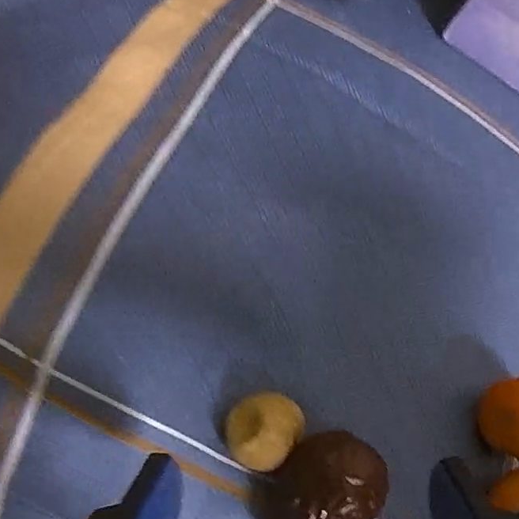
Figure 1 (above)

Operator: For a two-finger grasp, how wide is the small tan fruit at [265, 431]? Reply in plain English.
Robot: Width-wise, the small tan fruit at [265, 431] comes in at 2.3 cm.
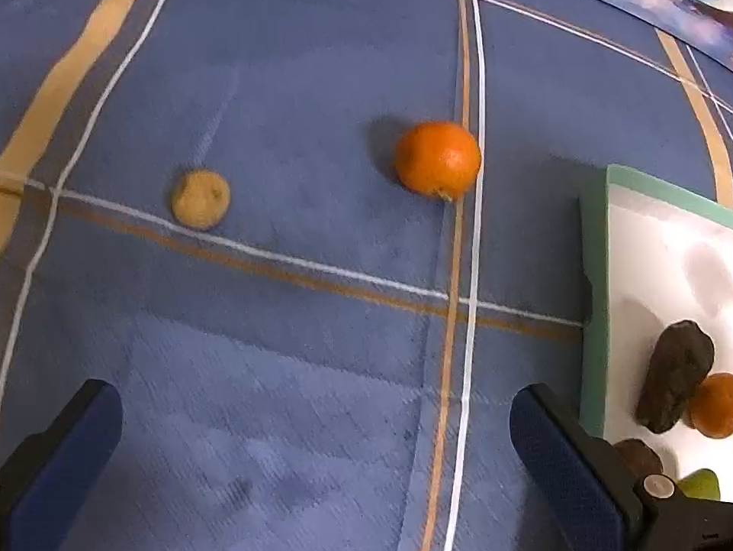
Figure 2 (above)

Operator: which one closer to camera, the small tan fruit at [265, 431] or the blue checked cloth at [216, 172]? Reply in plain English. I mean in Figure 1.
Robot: Between the small tan fruit at [265, 431] and the blue checked cloth at [216, 172], the one closer to the camera is the small tan fruit.
